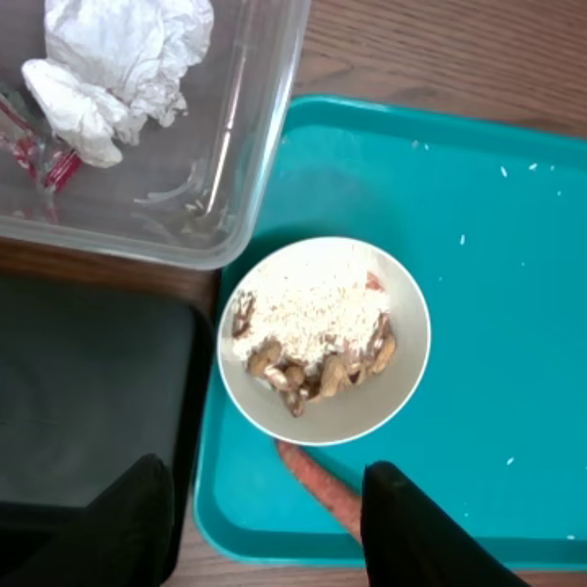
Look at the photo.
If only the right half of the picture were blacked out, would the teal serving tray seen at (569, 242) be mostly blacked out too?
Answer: yes
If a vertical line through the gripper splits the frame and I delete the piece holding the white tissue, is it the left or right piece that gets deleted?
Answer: left
